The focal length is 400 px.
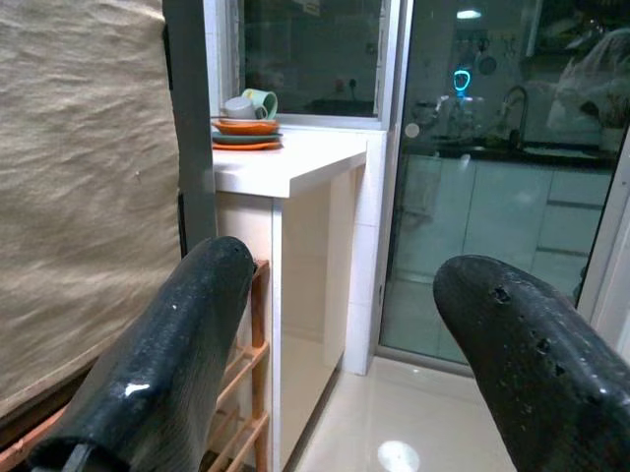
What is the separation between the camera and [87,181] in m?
0.37

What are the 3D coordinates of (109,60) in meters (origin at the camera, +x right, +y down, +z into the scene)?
(-0.192, -0.161, 0.374)

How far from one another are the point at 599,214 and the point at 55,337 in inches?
48.93

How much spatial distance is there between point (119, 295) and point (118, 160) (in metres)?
0.14

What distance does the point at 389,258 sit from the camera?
1259 mm

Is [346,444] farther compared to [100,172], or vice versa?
[346,444]

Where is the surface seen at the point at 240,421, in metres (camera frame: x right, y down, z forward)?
(-0.143, 0.387, 0.791)

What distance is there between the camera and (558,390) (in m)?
0.06

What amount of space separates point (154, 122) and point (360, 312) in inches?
33.75

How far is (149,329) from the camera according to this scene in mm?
61

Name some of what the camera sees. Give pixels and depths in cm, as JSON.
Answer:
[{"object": "pale green mug", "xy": [258, 100], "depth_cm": 97.0}]

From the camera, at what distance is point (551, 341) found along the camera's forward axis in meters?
0.06

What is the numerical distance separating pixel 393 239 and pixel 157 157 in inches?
35.98

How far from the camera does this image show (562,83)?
1143 millimetres

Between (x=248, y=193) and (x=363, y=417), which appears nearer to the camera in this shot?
(x=248, y=193)

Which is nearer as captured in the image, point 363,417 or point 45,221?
point 45,221

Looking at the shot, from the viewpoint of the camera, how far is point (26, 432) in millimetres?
352

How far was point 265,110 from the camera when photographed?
985mm
